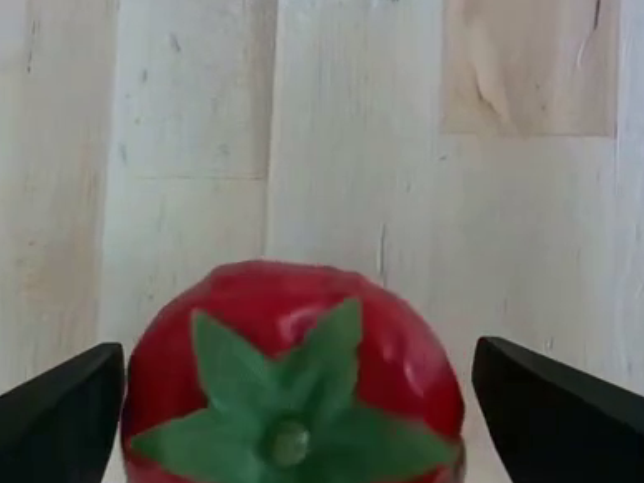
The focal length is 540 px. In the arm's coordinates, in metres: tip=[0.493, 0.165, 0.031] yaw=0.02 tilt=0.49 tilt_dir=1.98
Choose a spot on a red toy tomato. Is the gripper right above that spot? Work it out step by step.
Red toy tomato: at (289, 424)
Where the gripper would land: (313, 369)
Offset right in the picture: about -0.001 m
Offset up in the picture: about -0.006 m
Picture right, in the arm's axes = (cos(yaw), sin(yaw)) = (cos(0.02), sin(0.02)) = (1.000, 0.020)
Picture up, in the arm's axes = (-sin(yaw), cos(yaw)) = (-0.020, 1.000)
Move = offset right * picture right + offset up * picture up = -0.001 * (1.000, 0.020) + (-0.006) * (-0.020, 1.000) = (-0.001, -0.006) m
New position = tip + move = (0.493, 0.165) + (-0.001, -0.006) = (0.492, 0.159) m
Length of the move = sqrt((-0.001)^2 + (-0.006)^2) = 0.006 m
Lined up (within 0.02 m)? 0.006 < 0.02, so yes
